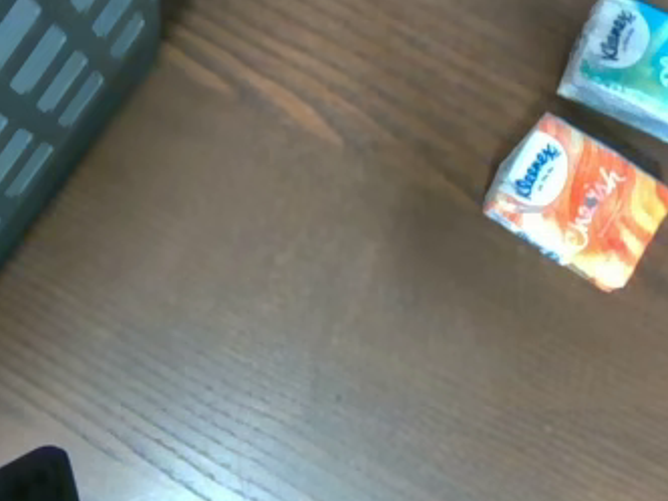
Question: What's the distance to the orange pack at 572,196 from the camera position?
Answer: About 11.7 inches.

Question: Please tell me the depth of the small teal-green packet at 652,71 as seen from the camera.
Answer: About 12.0 inches.

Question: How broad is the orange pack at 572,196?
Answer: About 2.9 inches.

